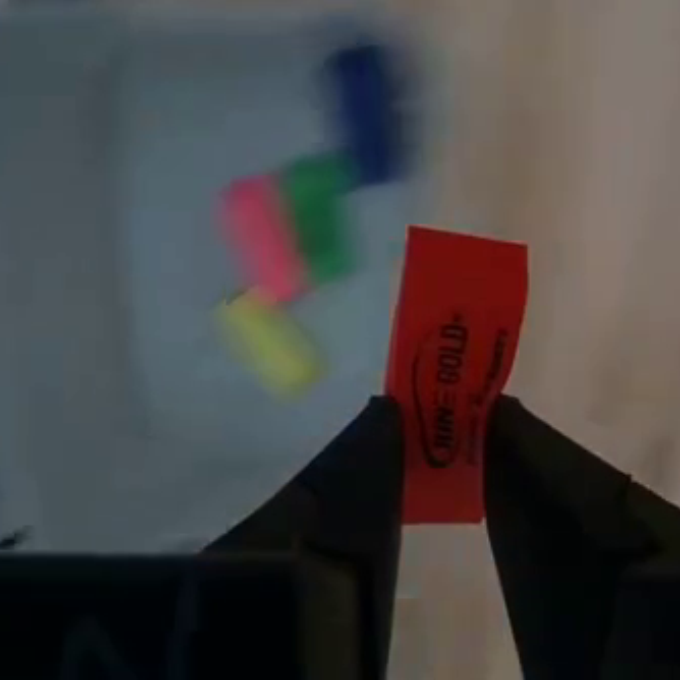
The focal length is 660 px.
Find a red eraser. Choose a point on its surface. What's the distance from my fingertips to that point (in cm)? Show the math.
Where the fingertips would meet: at (454, 434), depth ~ 11.0 cm
Red eraser: at (455, 363), depth ~ 10.0 cm
Forward = object depth - fingertip depth = 10.0 - 11.0 = -1.0 cm
Right of the fingertips ~ -0.1 cm
Down from the fingertips ~ -1.2 cm
Straight-line distance = sqrt(forward**2 + right**2 + down**2) = sqrt((-1.0)**2 + (-0.1)**2 + (-1.2)**2) = 1.6 cm
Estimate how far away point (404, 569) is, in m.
0.316
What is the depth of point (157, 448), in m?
0.297
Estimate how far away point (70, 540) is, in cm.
25.0
